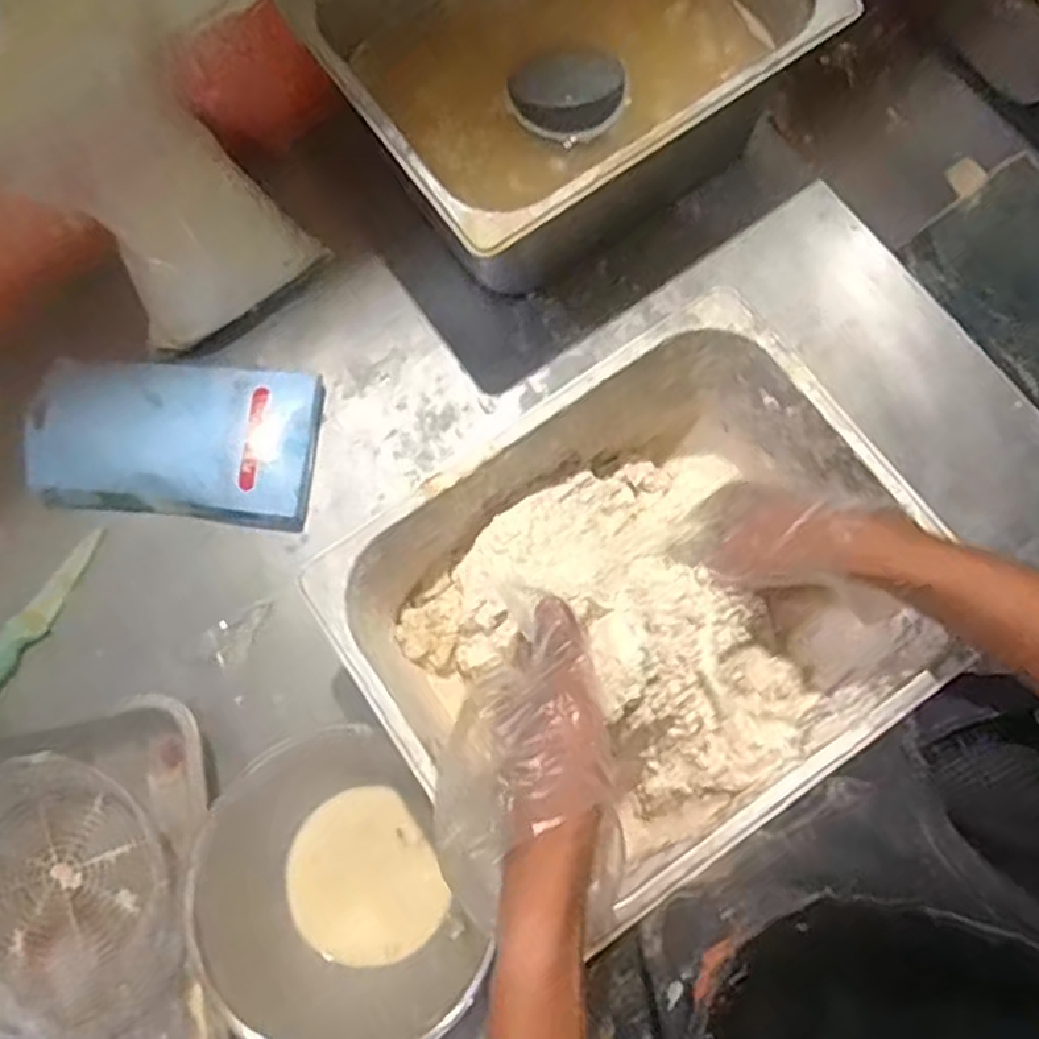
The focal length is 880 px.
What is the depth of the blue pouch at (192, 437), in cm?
66.5
